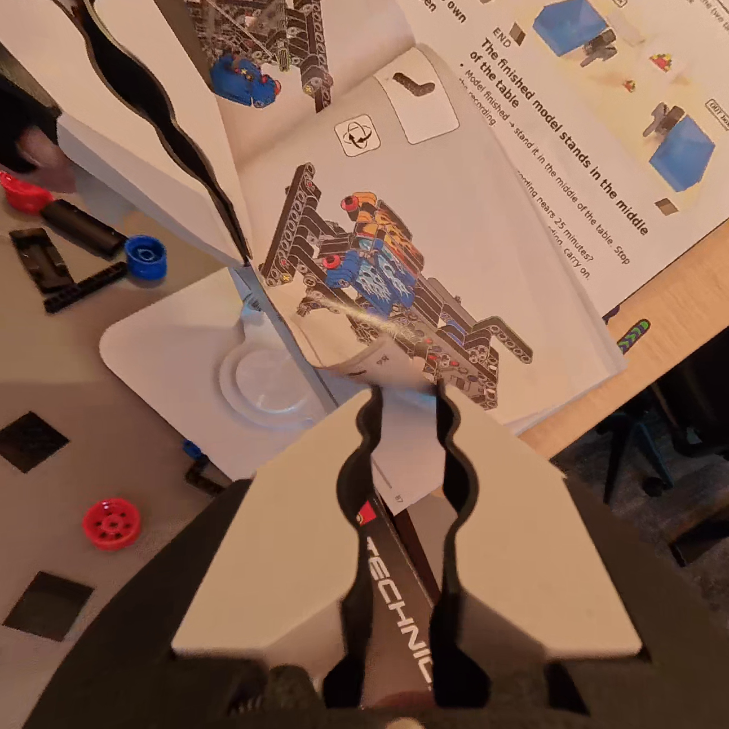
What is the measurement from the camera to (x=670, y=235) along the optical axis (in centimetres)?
20.7

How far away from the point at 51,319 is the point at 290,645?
1.304ft

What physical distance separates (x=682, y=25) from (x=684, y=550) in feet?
5.671

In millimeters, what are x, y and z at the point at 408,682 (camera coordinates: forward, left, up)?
(148, -16, -115)

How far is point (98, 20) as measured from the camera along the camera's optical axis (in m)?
0.183

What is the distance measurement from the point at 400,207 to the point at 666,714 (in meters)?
0.199

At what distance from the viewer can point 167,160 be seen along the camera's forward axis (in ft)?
0.578

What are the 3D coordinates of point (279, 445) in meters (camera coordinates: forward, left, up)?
(0.384, 0.069, -0.070)

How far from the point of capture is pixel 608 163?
21.7cm

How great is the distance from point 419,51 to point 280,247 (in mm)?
112

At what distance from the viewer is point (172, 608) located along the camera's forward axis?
0.066 m

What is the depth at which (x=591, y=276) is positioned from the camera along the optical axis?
0.704 ft

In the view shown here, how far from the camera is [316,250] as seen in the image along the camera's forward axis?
20.8 centimetres

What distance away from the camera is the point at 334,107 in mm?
228

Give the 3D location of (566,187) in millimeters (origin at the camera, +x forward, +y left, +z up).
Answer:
(221, -97, 82)

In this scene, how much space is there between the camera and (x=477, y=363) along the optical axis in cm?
20.0
